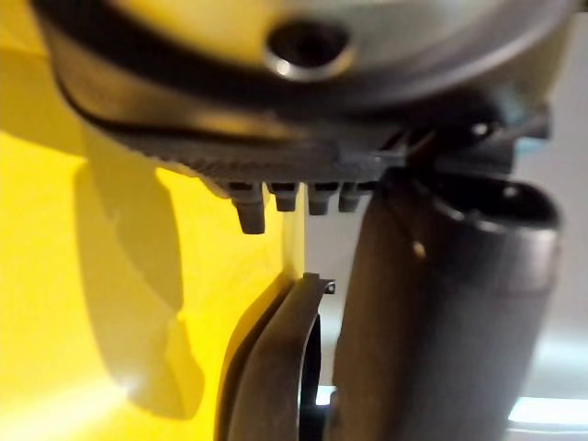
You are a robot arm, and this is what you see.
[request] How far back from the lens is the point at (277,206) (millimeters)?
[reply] ~126 millimeters
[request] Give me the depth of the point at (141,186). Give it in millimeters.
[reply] ~104 millimeters
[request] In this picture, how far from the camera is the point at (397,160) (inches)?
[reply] ~2.4 inches
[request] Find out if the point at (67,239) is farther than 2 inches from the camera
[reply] yes
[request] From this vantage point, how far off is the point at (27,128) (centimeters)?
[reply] ~6.6 centimeters
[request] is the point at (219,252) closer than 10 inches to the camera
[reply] yes
